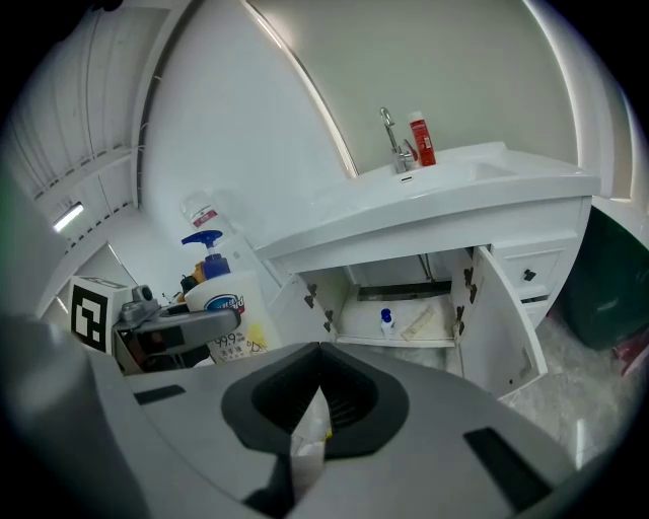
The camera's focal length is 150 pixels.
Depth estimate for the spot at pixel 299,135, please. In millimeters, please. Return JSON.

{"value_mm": 651}

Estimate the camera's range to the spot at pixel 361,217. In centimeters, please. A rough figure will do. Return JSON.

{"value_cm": 30}

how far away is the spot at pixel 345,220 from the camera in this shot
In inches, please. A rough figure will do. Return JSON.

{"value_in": 12}

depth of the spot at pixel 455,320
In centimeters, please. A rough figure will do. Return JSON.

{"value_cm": 52}

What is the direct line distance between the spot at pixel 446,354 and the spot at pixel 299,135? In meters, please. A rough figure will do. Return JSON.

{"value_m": 1.35}

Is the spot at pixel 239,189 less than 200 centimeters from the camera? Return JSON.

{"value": true}

